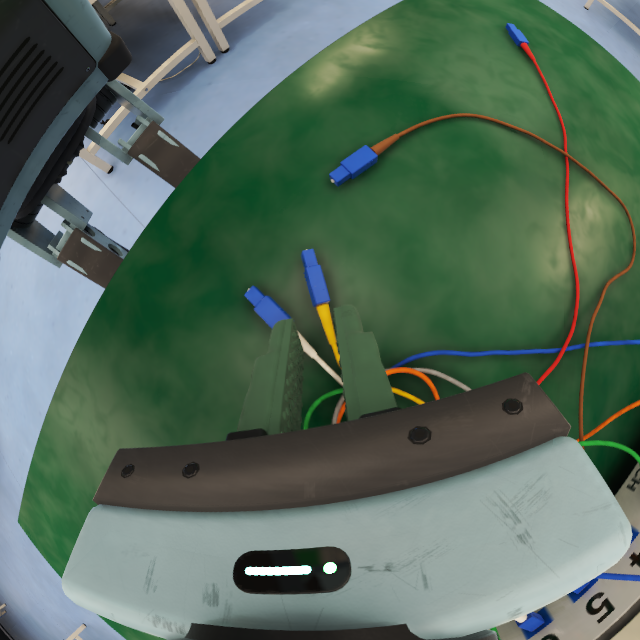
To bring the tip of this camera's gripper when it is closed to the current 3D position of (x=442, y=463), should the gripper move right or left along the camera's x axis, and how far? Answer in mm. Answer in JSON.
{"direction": "right", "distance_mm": 23}

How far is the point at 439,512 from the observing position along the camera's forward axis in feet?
0.131

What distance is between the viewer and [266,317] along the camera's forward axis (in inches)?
7.72

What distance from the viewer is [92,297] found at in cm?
113.0

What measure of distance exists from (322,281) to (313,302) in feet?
0.048

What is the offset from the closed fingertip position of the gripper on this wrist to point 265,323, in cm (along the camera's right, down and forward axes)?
(-3.6, -0.3, 5.3)

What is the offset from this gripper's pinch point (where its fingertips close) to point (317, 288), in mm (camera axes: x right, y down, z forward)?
(-1, -24, 35)

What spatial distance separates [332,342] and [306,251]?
0.194ft

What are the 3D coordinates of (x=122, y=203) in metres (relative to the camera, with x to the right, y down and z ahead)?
(-0.881, -0.520, 1.126)

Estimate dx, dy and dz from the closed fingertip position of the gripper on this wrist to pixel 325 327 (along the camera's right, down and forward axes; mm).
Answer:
(4, 0, 38)

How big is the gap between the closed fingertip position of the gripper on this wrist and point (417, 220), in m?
0.107

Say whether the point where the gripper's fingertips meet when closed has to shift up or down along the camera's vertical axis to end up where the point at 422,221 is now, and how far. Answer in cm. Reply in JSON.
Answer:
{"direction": "up", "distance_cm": 7.1}

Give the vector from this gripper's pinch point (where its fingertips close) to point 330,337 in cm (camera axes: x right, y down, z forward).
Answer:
(0.7, 0.6, 3.8)

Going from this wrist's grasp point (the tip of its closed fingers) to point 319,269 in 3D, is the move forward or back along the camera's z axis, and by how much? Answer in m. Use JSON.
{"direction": "forward", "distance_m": 0.037}

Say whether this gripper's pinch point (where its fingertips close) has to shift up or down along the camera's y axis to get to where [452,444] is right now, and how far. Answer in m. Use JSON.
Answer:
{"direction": "down", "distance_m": 0.018}

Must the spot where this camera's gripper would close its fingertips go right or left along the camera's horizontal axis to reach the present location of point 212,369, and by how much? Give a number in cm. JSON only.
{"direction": "left", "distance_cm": 7.5}

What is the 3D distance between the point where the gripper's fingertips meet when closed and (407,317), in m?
0.071

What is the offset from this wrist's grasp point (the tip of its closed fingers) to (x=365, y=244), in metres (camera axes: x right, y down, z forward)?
(0.031, -0.055, 0.047)

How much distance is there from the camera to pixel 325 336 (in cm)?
20.1
